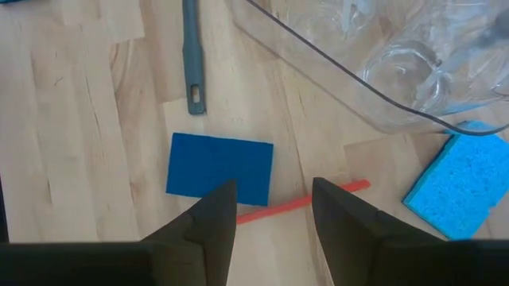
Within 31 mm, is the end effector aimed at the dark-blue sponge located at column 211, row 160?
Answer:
no
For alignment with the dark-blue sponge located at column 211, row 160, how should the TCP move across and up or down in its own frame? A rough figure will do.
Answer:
53 mm to the left, 51 mm down
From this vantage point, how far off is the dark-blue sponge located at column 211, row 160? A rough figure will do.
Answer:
262 mm
